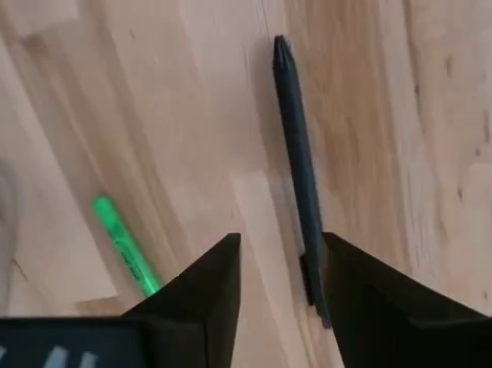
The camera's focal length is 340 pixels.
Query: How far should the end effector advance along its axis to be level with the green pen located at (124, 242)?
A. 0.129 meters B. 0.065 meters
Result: B
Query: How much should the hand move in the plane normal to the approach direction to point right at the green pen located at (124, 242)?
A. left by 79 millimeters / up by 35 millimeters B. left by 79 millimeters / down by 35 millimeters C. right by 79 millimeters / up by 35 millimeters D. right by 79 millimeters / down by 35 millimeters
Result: B
